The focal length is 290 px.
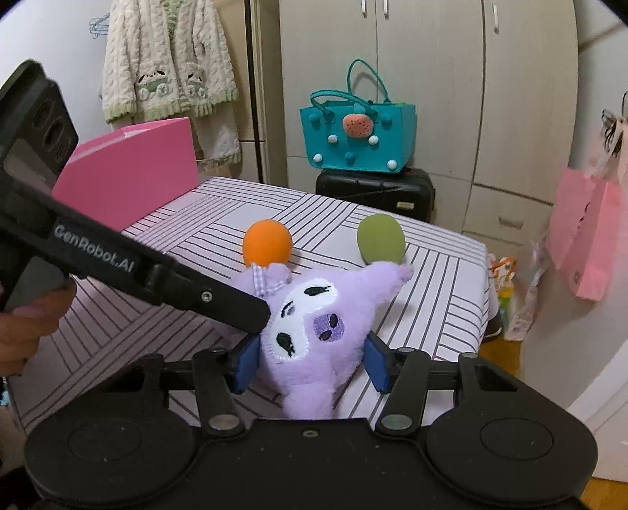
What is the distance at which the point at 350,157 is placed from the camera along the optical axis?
77.9cm

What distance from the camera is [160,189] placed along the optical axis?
341 millimetres

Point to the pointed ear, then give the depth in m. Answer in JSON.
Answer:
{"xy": [397, 271], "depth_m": 0.158}

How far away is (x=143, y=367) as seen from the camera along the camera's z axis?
82mm

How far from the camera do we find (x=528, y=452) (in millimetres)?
38

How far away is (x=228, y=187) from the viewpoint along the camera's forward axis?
394 millimetres

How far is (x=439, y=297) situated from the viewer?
0.200 m

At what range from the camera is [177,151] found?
13.59 inches

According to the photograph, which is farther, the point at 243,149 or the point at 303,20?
the point at 243,149

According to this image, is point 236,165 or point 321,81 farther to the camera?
point 236,165

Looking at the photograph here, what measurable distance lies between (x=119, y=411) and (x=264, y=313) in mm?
87

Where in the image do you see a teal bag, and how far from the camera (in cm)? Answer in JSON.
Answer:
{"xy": [355, 137], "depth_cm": 74.4}

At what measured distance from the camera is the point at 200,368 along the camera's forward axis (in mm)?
87

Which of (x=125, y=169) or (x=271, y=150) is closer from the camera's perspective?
(x=125, y=169)

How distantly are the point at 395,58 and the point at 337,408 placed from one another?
957mm

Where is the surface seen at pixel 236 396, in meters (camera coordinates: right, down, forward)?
(-0.039, 0.066, 0.141)

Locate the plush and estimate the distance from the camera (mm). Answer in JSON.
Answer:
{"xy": [314, 334], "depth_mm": 134}

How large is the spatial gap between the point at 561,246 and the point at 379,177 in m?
0.543

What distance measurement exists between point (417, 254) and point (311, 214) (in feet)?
0.406

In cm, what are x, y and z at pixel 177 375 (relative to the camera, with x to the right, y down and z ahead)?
(-4.6, 3.6, 8.9)
